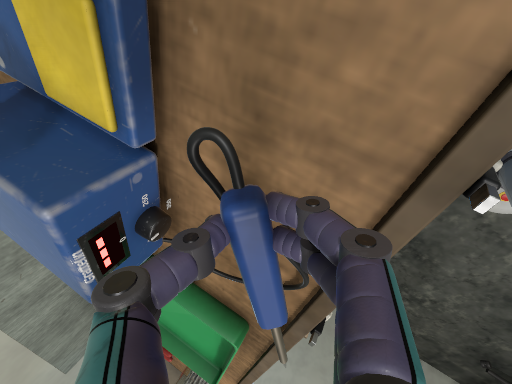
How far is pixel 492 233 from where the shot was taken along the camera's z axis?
1315 mm

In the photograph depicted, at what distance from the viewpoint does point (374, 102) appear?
10.2 cm

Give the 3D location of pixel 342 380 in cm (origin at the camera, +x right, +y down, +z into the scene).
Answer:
(1.3, 2.9, 3.8)

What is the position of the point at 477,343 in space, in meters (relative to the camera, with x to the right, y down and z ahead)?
(1.564, 1.070, 1.741)

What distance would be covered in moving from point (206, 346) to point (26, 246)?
0.309 m

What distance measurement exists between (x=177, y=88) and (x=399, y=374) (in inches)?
6.27

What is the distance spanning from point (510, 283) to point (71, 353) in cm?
214.6

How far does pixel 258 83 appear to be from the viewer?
0.401 ft

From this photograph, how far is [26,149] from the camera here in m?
0.149

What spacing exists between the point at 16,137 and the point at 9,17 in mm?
68

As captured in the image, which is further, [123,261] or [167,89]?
[123,261]

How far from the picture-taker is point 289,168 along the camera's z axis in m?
0.140

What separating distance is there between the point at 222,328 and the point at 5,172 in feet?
0.739

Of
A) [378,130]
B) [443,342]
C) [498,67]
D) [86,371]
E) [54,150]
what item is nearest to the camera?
[86,371]

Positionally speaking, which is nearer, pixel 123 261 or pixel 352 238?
pixel 352 238

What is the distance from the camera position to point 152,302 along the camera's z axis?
0.064 meters

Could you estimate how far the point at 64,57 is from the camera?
127mm

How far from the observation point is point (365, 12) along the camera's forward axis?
88 mm

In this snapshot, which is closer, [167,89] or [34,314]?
[167,89]

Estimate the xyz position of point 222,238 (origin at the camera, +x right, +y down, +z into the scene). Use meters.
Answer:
(-0.011, 0.016, 0.084)

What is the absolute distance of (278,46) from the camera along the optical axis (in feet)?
0.356

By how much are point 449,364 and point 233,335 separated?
264.6 centimetres

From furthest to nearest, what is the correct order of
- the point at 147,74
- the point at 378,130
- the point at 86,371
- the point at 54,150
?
the point at 54,150, the point at 147,74, the point at 378,130, the point at 86,371
